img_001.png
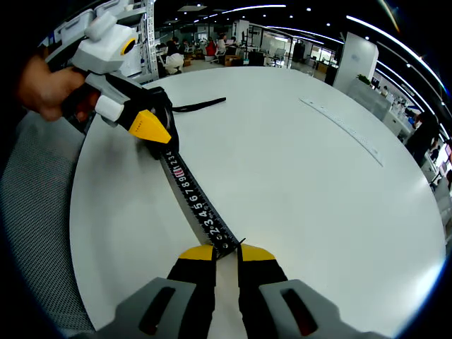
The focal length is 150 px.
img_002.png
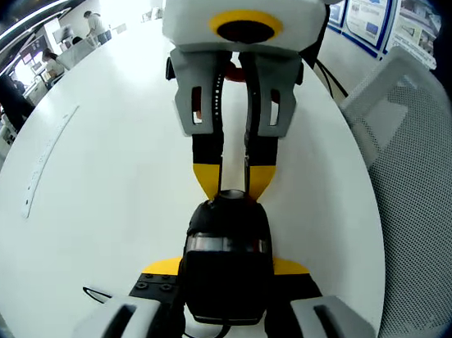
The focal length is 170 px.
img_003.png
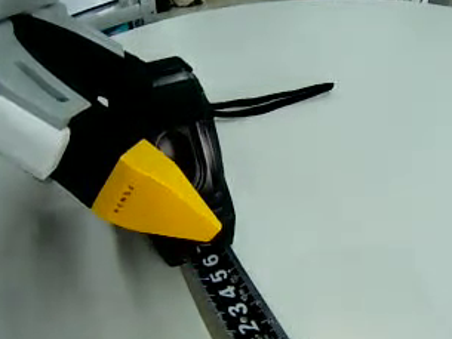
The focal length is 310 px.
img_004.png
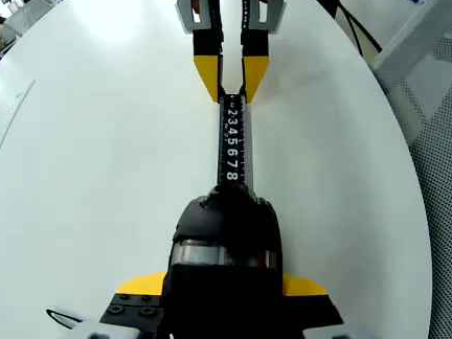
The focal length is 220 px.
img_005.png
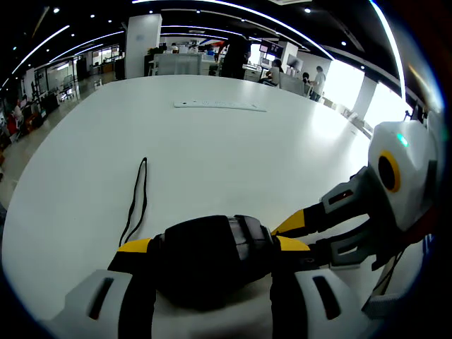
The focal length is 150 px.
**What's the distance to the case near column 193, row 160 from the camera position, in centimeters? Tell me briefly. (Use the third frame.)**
The camera is 13 centimeters from the case near column 193, row 160.

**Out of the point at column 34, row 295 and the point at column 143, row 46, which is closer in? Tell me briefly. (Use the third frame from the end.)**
Closer: the point at column 34, row 295

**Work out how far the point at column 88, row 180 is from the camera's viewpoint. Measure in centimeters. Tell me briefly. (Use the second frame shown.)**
About 18 centimeters.

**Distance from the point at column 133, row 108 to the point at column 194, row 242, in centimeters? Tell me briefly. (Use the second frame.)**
Roughly 27 centimeters.

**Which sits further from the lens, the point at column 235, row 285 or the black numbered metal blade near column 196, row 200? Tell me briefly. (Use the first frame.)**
The black numbered metal blade near column 196, row 200 is more distant.

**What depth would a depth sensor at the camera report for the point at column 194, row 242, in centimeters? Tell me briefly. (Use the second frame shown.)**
The point at column 194, row 242 sits about 7 centimeters away.

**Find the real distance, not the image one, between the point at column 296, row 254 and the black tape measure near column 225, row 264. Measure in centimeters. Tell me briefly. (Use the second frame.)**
About 10 centimeters apart.

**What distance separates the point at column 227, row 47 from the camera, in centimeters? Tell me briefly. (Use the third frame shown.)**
Estimated at 37 centimeters.

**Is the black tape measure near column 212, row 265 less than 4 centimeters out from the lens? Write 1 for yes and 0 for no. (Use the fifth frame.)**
0

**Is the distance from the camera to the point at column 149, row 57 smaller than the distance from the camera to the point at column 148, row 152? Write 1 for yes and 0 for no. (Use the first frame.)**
0

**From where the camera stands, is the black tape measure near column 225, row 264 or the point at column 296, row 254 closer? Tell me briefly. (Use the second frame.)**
The black tape measure near column 225, row 264 is nearer.

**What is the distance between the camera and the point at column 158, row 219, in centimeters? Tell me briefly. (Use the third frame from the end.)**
Somewhere near 11 centimeters.

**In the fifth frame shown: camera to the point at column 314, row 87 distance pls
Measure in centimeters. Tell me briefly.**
Approximately 288 centimeters.

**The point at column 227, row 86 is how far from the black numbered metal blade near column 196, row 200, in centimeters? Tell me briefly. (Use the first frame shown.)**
Roughly 37 centimeters.

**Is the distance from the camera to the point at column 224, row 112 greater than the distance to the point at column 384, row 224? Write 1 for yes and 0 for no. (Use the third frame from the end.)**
1

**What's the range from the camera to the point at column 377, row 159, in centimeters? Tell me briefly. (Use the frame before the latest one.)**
About 17 centimeters.

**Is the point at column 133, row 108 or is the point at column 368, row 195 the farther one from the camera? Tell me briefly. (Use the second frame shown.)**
The point at column 133, row 108 is the more distant one.

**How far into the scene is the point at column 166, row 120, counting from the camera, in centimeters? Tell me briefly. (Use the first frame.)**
About 16 centimeters.

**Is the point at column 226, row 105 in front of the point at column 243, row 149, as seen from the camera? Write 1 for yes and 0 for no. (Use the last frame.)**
0

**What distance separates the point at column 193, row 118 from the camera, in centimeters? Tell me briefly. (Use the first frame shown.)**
Looks like 26 centimeters.

